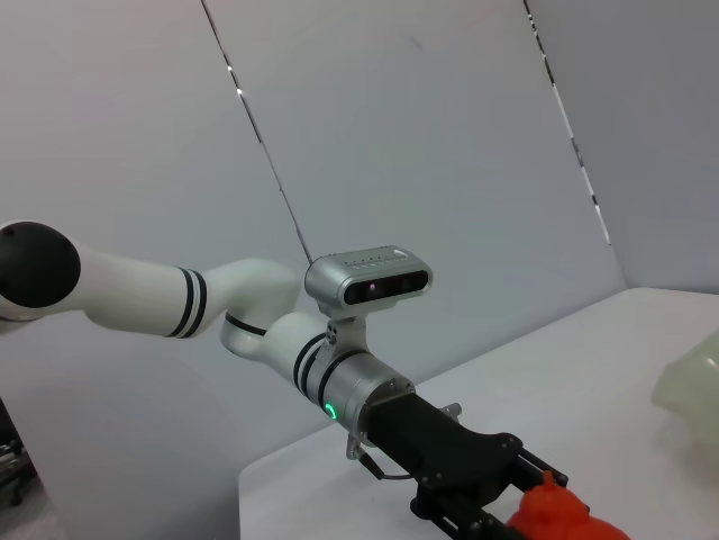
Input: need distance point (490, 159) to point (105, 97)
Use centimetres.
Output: about 50.0 centimetres
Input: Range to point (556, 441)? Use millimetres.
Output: about 607 millimetres
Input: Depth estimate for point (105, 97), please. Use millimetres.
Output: about 814 millimetres
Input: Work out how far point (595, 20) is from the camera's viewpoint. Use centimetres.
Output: about 85.2 centimetres
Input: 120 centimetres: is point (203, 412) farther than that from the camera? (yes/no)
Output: no
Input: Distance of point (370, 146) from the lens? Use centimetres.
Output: about 89.8 centimetres
